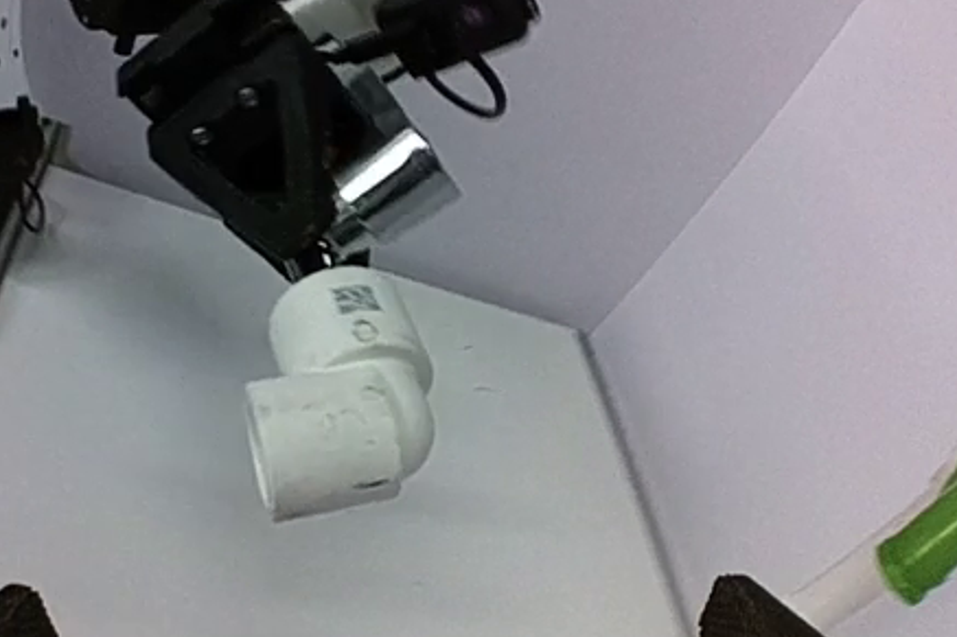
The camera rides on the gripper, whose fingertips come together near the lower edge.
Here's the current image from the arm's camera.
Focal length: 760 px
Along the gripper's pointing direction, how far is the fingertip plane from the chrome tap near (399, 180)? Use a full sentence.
The forward offset of the chrome tap near (399, 180) from the gripper's fingertips along the gripper's axis is 144 mm.
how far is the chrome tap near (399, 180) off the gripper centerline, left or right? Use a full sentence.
Measured sideways from the fingers, the position of the chrome tap near (399, 180) is 4 mm right.
